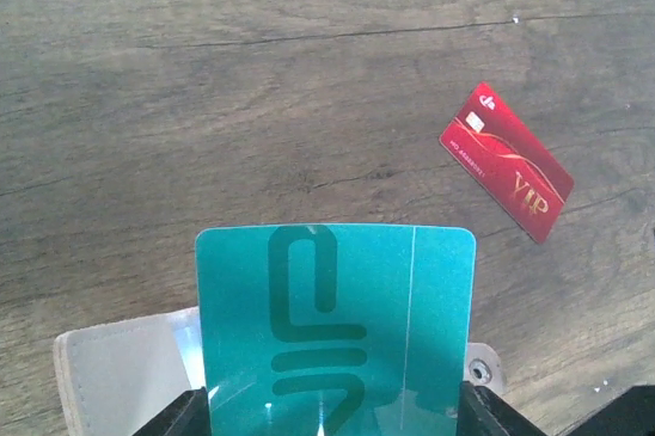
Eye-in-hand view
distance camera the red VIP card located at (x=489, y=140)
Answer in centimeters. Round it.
26 cm
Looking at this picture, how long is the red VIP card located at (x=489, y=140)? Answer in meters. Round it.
0.09 m
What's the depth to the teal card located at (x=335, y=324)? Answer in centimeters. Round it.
9 cm
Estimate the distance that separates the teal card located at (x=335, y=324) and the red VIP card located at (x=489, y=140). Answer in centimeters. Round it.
20 cm
